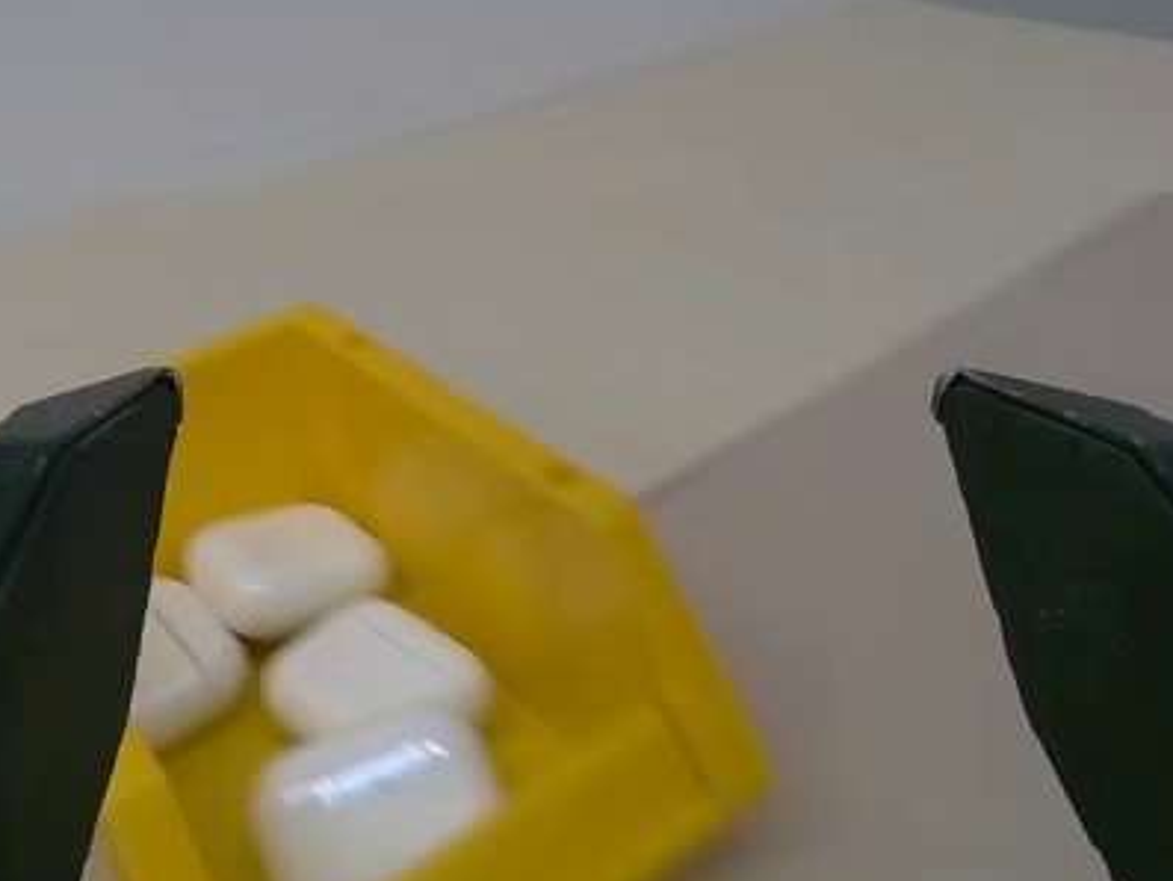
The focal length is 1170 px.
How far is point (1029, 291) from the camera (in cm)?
43.2
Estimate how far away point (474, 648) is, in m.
0.281
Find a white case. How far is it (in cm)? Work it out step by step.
Pixel: (367, 660)
Opposite edges: (265, 677), (473, 654)
Apparent size = sqrt((473 - 265)**2 + (677 - 654)**2) = 209 px
True size ~ 4.9 cm
Distance = focal length * true size / apparent size = 1170 * 4.9 / 209 = 27.4 cm
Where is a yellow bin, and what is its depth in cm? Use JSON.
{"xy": [630, 755], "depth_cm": 21.3}
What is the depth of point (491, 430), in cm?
26.0
